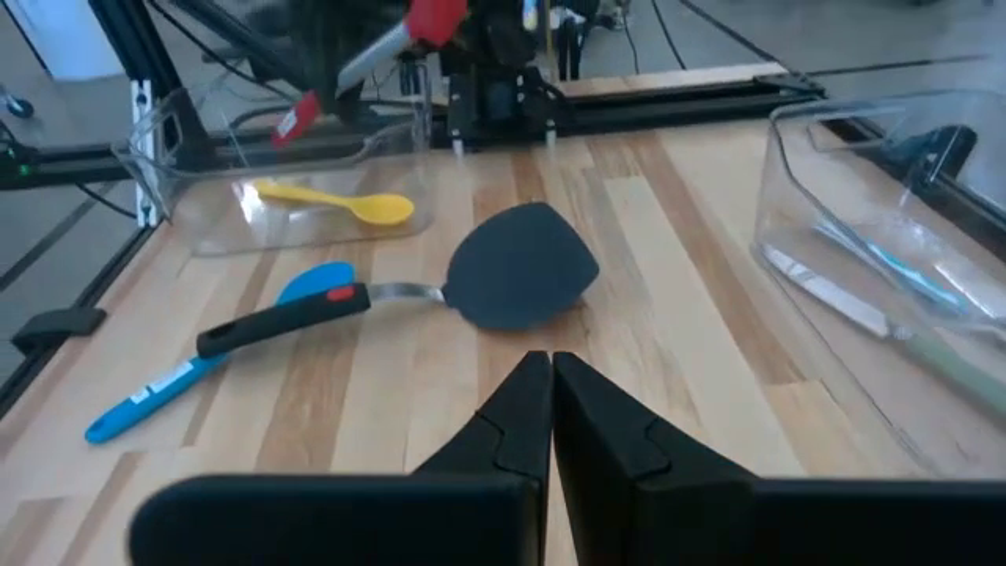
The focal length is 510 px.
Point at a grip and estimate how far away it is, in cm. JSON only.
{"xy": [343, 301], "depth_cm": 35.7}
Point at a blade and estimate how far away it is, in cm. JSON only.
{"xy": [833, 296], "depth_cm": 36.5}
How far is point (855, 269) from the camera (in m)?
0.385
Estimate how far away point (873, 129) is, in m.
0.484
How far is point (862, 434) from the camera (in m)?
0.286
